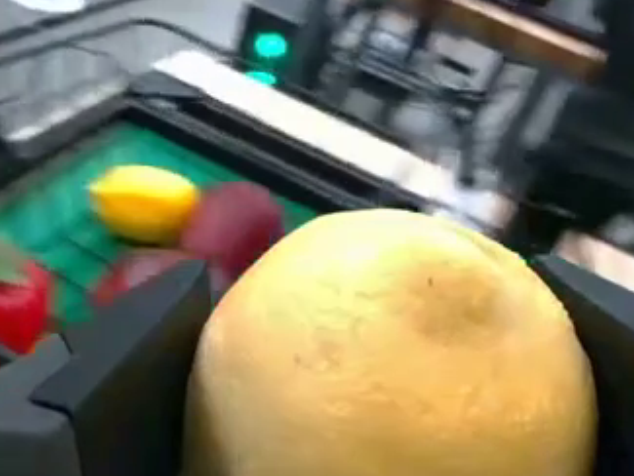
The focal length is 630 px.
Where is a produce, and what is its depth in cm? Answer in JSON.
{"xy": [391, 408], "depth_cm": 7.1}
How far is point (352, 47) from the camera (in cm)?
262.6
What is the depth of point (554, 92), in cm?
143.3
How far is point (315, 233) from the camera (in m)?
0.089
